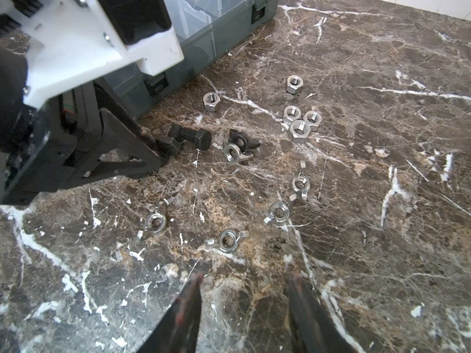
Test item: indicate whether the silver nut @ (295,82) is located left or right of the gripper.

Easy: right.

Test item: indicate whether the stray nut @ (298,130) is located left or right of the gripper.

Easy: right.

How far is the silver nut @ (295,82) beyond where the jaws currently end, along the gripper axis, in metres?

About 0.235 m, forward only.

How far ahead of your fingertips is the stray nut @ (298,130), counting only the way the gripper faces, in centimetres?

Something like 17.9 cm.

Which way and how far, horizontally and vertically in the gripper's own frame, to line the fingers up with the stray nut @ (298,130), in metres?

You'd move 0.065 m right and 0.025 m up.

